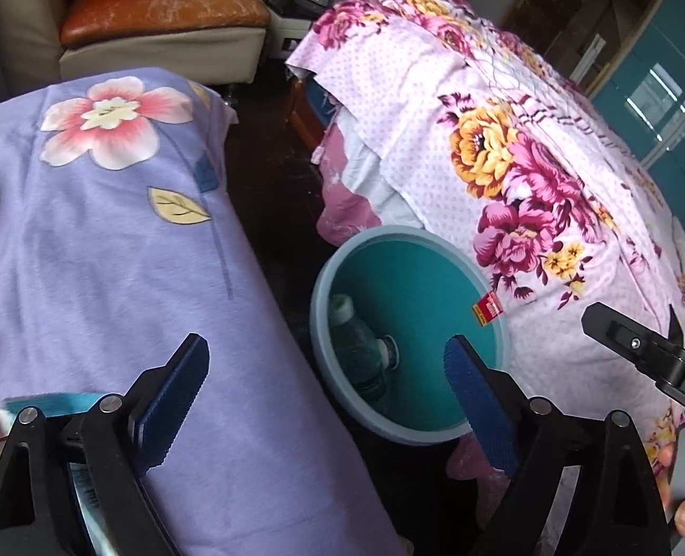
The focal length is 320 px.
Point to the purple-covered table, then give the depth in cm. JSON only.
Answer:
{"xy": [86, 247], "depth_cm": 16.8}

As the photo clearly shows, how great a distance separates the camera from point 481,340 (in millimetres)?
376

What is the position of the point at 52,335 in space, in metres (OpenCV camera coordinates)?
(-0.177, 0.040, 0.137)

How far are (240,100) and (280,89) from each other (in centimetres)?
20.3

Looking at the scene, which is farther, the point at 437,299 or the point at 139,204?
the point at 437,299

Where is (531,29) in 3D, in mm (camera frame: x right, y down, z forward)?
(1876, -2315, 2003)

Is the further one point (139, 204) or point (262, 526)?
point (139, 204)

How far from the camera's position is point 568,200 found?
1.038 feet

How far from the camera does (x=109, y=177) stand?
0.635 feet

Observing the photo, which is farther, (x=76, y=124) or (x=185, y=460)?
(x=76, y=124)

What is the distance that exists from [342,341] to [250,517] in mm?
276

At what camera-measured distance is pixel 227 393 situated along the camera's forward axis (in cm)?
17.0

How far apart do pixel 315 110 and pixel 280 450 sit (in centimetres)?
67.1

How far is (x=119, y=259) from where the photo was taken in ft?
0.580

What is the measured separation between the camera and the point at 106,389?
141mm

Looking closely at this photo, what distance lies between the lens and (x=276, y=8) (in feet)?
3.175

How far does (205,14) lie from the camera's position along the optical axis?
0.612 m
